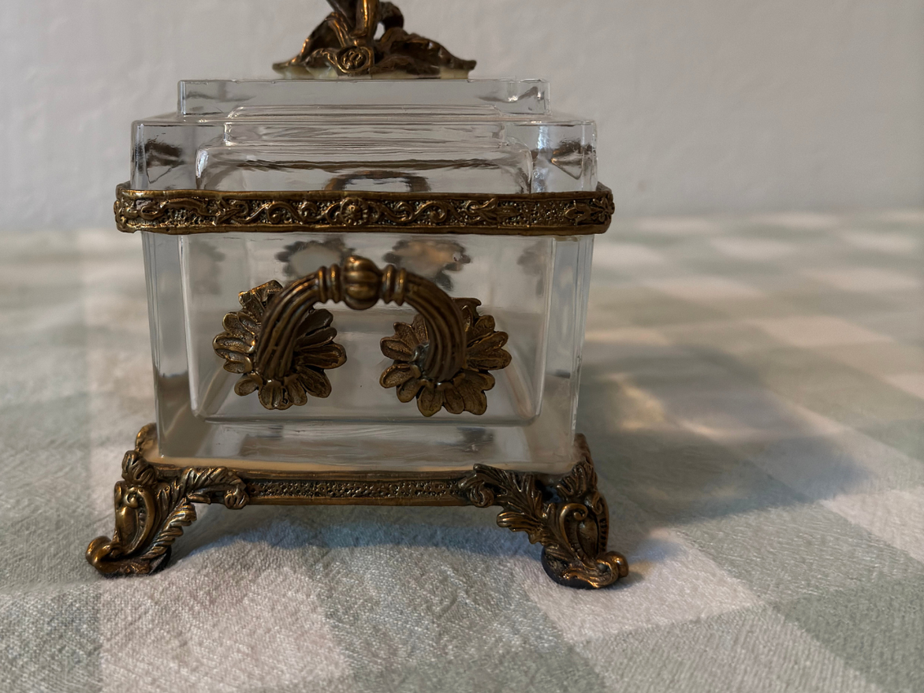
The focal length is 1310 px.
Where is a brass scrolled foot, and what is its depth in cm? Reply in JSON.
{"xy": [555, 519], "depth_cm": 25.9}
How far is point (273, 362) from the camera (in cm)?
25.9
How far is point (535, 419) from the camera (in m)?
0.275
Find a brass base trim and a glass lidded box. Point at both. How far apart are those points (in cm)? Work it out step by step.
Brass base trim: at (482, 485), depth ≈ 26.0 cm
Glass lidded box: at (363, 285), depth ≈ 24.4 cm
Offset in the image plane ≈ 4.7 cm
Depth offset = 26.0 − 24.4 = 1.6 cm
Straight-line distance = √(offset in the image plane² + depth offset²) = √(4.7² + 1.6²) = 5.0 cm
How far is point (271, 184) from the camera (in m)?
0.257
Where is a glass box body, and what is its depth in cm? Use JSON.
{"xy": [458, 265], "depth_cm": 26.6}
